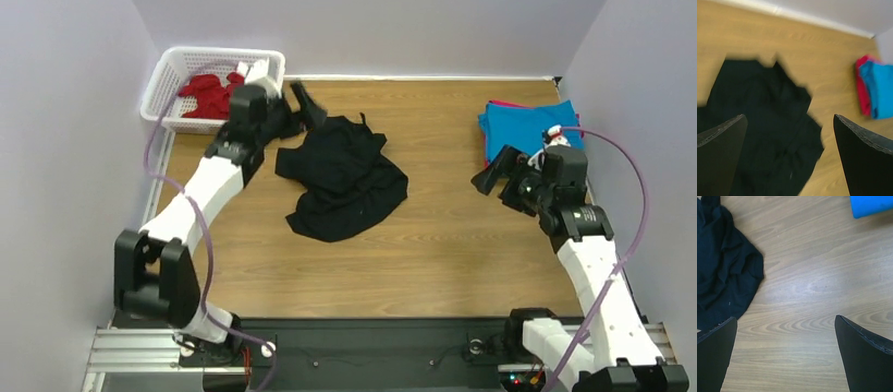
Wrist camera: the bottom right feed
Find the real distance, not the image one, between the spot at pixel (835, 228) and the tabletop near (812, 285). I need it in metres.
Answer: 0.109
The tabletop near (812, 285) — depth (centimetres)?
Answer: 32.9
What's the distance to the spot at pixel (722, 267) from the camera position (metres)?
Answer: 0.404
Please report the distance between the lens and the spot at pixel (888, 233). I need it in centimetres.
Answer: 27.0
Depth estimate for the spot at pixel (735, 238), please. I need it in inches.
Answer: 15.2
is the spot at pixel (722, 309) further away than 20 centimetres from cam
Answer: yes
